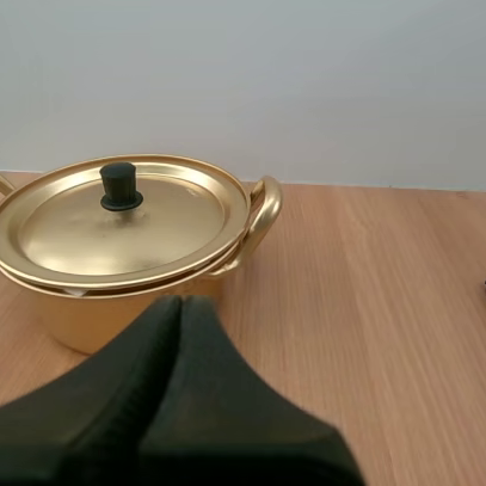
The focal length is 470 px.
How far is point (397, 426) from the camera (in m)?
0.250
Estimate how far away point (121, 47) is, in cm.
44.1
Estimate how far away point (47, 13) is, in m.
0.429
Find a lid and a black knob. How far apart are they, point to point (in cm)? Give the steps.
Lid: pixel (127, 222), depth ≈ 28.5 cm
Black knob: pixel (122, 196), depth ≈ 29.4 cm
Gap across the image ≈ 1.7 cm
Depth gap = 29.4 - 28.5 = 0.9 cm
Total distance = sqrt(gap across the image^2 + depth gap^2) = sqrt(1.7^2 + 0.9^2) = 1.9 cm
